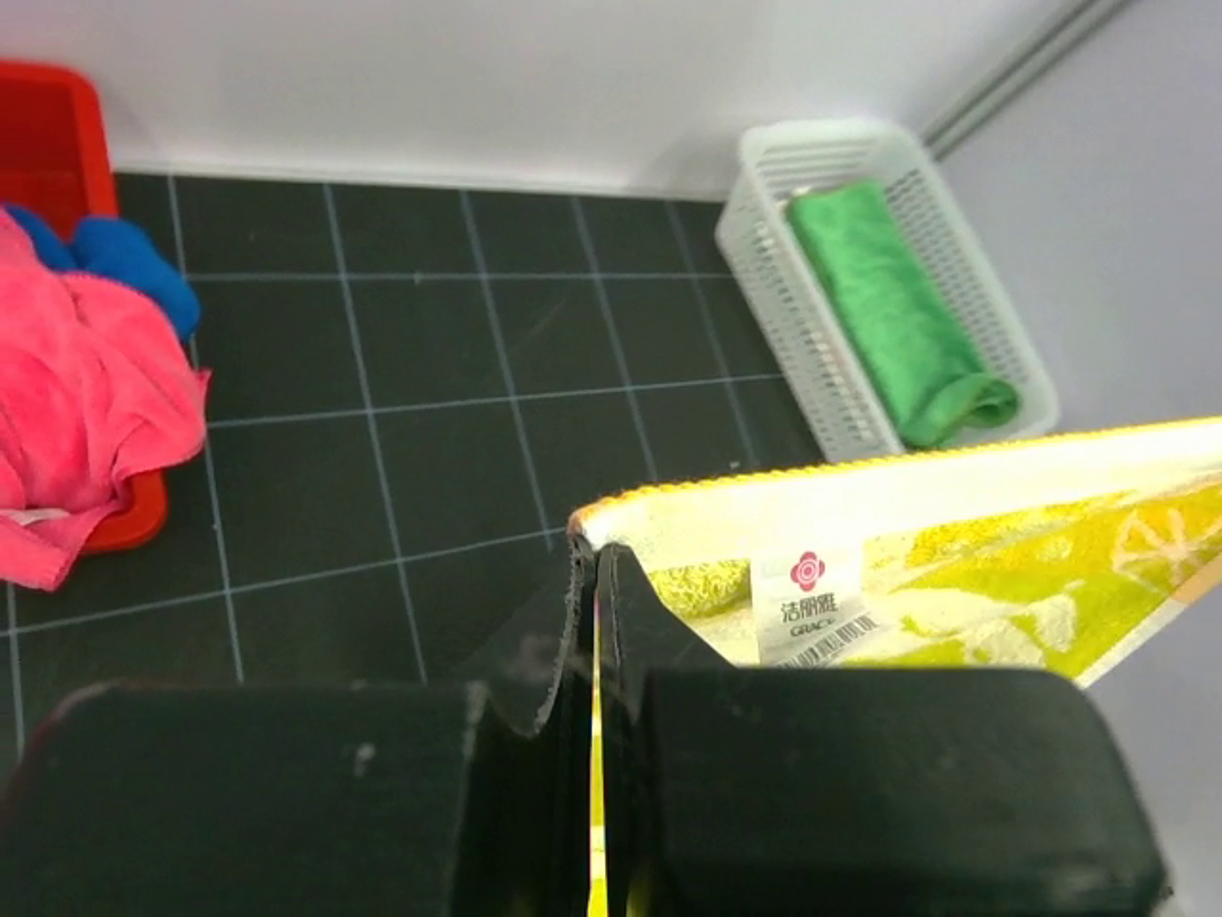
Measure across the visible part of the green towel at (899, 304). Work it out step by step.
Actual span ≈ 26.8 cm
Edges: (839, 190), (963, 424)
Apparent span = √((963 − 839)² + (424 − 190)²) = 265 px
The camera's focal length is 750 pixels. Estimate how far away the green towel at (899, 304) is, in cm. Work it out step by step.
Distance = focal length × actual span / apparent span = 750 × 26.8 / 265 = 75.8 cm
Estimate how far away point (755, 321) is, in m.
0.724
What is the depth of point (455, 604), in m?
0.507
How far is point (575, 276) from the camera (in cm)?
64.7
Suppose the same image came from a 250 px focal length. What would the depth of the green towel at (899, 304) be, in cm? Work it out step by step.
Distance = focal length × actual span / apparent span = 250 × 26.8 / 265 = 25.3 cm
